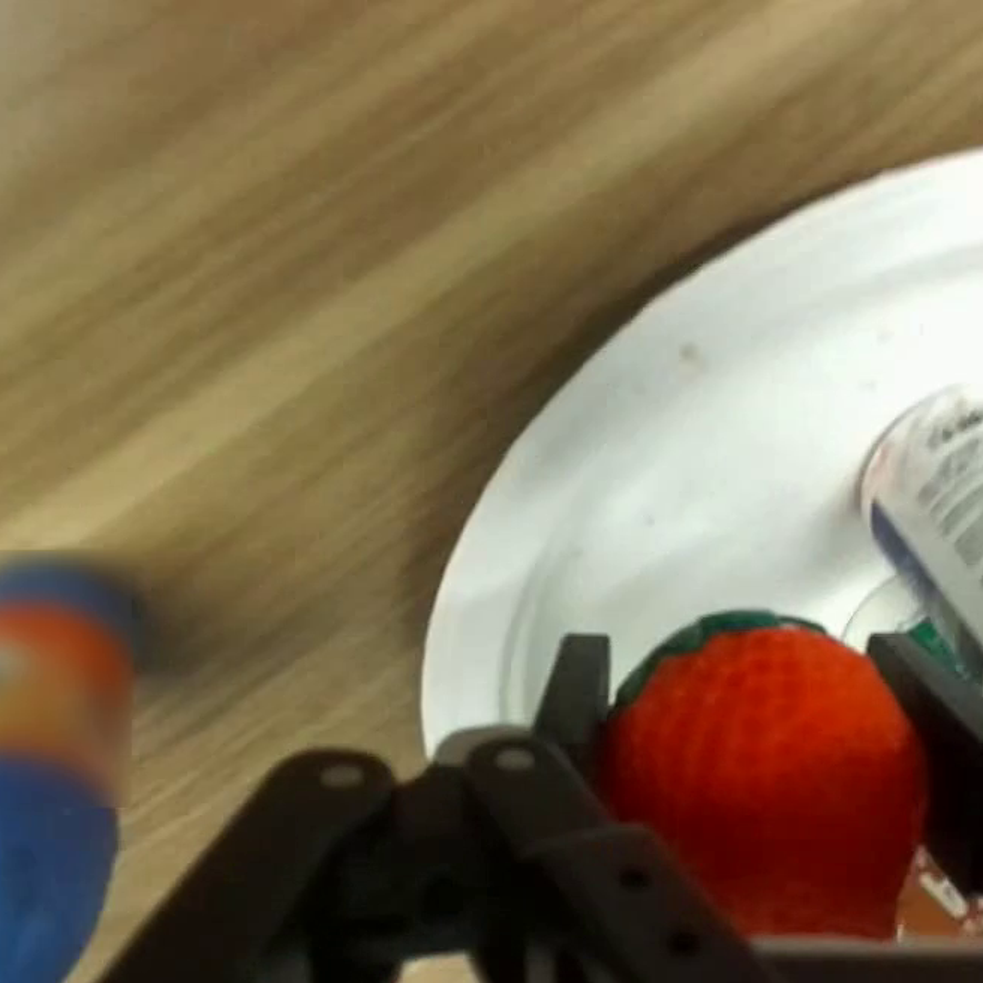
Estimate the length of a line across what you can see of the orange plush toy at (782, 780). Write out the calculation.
Real size ≈ 4.4 cm
Edges: (606, 732), (921, 818)
Size in pixels = sqrt((921 - 606)^2 + (818 - 732)^2) = 327 px
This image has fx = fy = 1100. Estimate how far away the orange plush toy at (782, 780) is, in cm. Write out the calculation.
Depth = focal length * real size / size in pixels = 1100 * 4.4 / 327 = 14.8 cm
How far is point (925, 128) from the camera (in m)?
0.190
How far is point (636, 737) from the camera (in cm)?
15.2
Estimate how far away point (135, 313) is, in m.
0.180
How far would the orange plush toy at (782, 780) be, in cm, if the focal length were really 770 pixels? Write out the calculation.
Depth = focal length * real size / size in pixels = 770 * 4.4 / 327 = 10.4 cm
